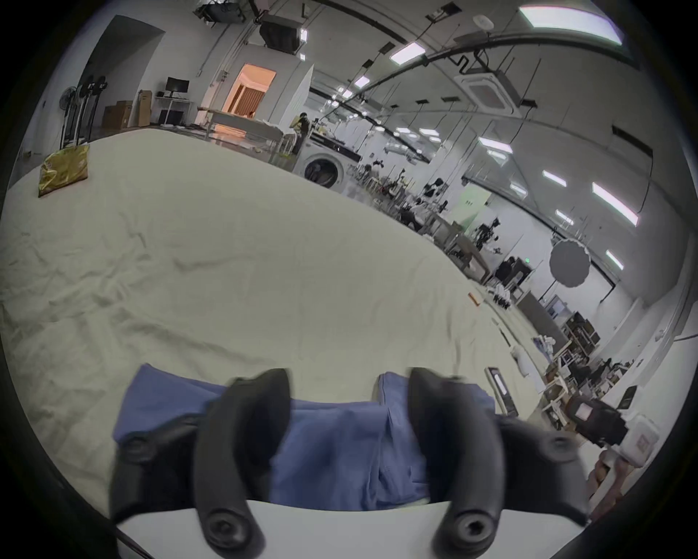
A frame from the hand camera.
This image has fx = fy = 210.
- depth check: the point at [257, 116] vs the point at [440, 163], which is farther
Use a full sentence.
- Of the point at [257, 116] and the point at [440, 163], the one sitting further away is the point at [440, 163].
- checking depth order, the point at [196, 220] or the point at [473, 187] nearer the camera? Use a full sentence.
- Comparing the point at [196, 220] with the point at [473, 187], the nearer to the camera is the point at [196, 220].
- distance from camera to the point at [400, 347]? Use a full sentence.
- In this image, the depth of the point at [400, 347] is roughly 0.33 m.
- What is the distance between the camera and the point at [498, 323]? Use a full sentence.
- The point at [498, 323] sits 0.79 m from the camera.
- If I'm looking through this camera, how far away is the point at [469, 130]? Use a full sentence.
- The depth of the point at [469, 130] is 5.38 m.
